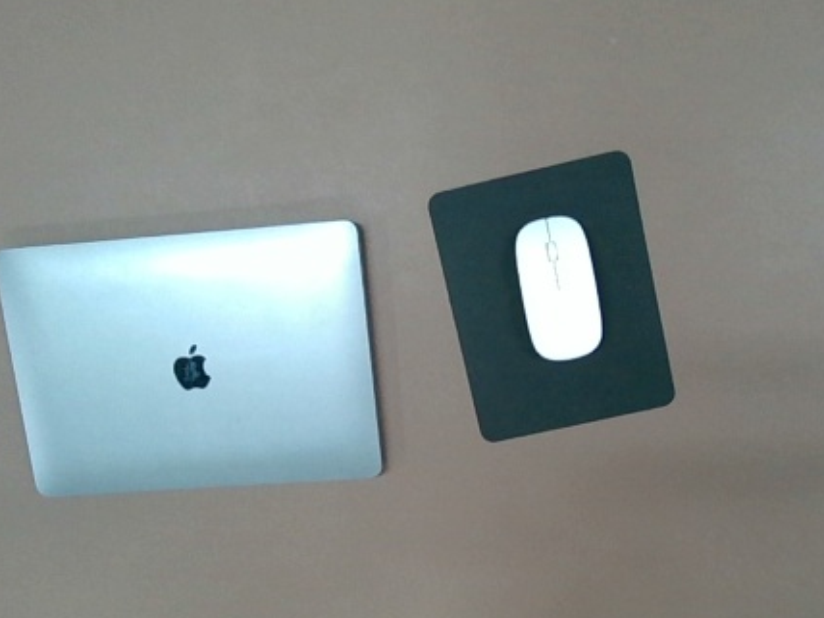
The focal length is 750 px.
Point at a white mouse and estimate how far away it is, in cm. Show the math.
Position in the image: (549, 249)
Edges: (545, 219), (571, 359)
Span in pixels = √((571 - 545)² + (359 - 219)²) = 142 px
Actual span ≈ 11.1 cm
Distance from the camera = focal length · actual span / span in pixels = 750 · 11.1 / 142 = 58.6 cm
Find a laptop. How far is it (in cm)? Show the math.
Position in the image: (203, 359)
Edges: (16, 377), (371, 347)
Span in pixels = √((371 - 16)² + (377 - 347)²) = 356 px
Actual span ≈ 30.4 cm
Distance from the camera = focal length · actual span / span in pixels = 750 · 30.4 / 356 = 64.0 cm
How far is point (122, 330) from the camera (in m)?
0.612
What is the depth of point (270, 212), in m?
0.600
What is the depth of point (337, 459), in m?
0.624
